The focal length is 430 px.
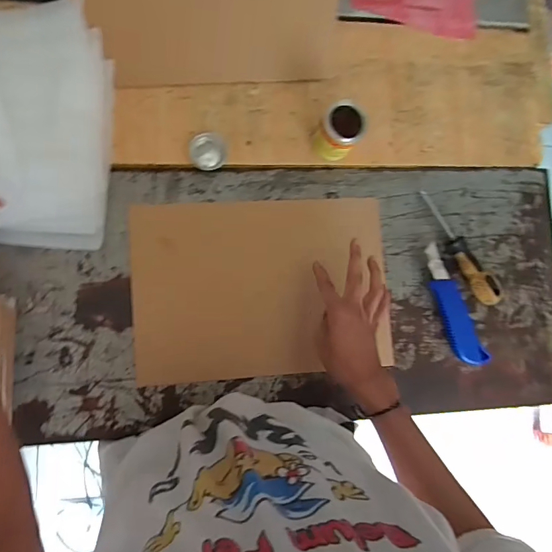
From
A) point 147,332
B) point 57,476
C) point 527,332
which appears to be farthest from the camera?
point 57,476

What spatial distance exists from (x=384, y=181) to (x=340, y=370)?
28.4cm

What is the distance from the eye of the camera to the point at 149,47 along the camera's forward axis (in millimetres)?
559

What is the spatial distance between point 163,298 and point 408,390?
14.00 inches

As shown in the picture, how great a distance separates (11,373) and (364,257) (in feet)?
1.48

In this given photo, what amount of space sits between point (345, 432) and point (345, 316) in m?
0.13

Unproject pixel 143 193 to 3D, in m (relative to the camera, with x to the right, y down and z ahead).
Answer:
(-0.174, -0.108, 0.557)

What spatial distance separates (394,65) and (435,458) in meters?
0.52

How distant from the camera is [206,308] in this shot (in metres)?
0.60

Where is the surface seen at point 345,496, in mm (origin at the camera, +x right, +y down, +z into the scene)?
(49, 158, 309)

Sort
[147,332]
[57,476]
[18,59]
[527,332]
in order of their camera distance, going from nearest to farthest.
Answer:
1. [18,59]
2. [147,332]
3. [527,332]
4. [57,476]

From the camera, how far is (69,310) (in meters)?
0.52

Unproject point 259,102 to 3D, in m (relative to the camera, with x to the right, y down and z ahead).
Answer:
(-0.024, -0.236, 0.600)

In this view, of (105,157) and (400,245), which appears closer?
(105,157)

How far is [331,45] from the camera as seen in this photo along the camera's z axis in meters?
0.61

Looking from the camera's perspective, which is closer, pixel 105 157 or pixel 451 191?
pixel 105 157

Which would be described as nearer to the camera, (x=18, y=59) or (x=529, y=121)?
(x=18, y=59)

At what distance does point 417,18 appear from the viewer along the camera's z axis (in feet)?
2.21

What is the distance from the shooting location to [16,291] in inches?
19.78

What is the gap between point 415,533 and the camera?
276 millimetres

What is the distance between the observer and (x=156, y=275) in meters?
0.59

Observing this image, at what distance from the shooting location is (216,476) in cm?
31.8

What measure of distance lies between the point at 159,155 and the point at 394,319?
384 mm
